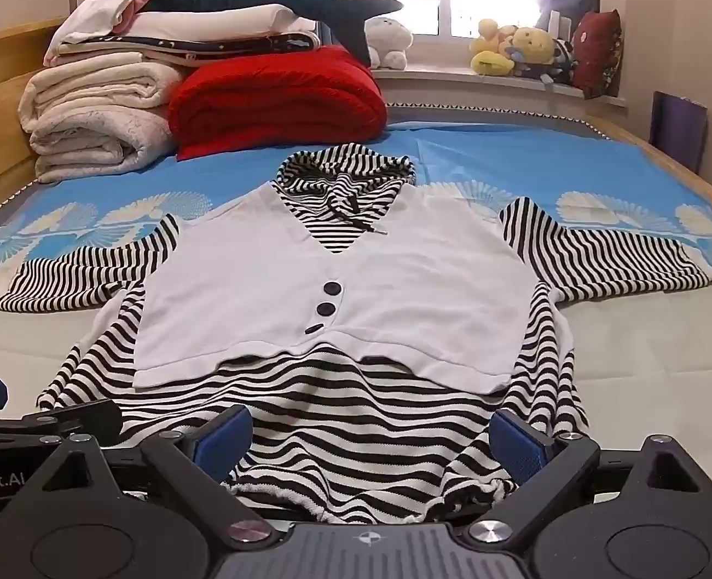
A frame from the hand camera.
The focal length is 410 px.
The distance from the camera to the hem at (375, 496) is 26 cm.
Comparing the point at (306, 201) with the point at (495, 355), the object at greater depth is the point at (306, 201).
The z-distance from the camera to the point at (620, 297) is 45 cm.
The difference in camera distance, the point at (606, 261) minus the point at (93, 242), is -16 cm.
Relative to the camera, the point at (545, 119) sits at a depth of 132 cm.
